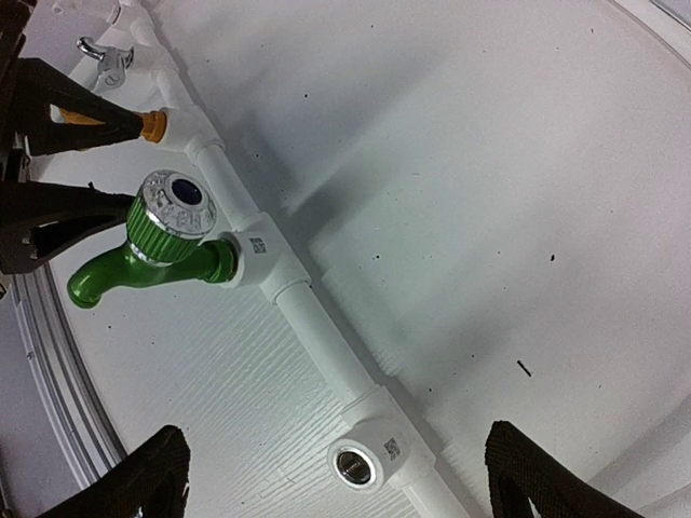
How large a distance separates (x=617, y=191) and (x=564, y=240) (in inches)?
2.39

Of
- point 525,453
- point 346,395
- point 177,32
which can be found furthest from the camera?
point 177,32

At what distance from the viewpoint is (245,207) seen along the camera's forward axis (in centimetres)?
27.4

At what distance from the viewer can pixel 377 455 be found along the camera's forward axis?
178 millimetres

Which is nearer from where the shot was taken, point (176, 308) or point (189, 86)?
point (176, 308)

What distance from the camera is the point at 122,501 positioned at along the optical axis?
5.8 centimetres

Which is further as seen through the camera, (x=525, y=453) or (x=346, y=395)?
(x=346, y=395)

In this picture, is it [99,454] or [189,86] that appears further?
[189,86]

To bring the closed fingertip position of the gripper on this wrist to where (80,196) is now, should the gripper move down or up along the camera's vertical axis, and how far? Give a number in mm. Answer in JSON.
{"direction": "up", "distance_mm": 80}

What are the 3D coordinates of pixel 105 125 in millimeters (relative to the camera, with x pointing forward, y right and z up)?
(176, -133, 77)

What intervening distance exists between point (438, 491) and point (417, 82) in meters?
0.30

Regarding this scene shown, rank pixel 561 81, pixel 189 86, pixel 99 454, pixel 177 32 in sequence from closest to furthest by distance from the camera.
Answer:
pixel 561 81 → pixel 99 454 → pixel 189 86 → pixel 177 32

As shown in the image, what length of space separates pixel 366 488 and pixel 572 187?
0.24 meters

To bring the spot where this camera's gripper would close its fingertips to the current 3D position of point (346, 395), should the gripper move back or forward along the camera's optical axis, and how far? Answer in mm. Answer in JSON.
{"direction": "forward", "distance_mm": 127}

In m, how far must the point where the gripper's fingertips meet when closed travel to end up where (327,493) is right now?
0.19

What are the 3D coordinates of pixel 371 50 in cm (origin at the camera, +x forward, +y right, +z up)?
(30.2, 3.1, 19.1)

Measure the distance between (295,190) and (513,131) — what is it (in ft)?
0.58

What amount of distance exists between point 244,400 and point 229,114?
26.3 centimetres

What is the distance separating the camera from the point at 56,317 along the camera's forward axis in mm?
360

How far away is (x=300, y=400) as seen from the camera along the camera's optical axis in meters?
0.26

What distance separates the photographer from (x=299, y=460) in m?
0.25

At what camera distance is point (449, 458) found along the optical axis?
21.8 centimetres

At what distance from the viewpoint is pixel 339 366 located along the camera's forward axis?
0.750 feet

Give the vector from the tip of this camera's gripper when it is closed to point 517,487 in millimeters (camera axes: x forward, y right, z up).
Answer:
(-18, 44, -7)

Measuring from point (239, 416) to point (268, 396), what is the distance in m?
0.03

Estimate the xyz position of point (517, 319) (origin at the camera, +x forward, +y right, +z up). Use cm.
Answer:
(22.4, 11.9, -4.0)

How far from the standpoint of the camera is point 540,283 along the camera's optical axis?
8.81 inches
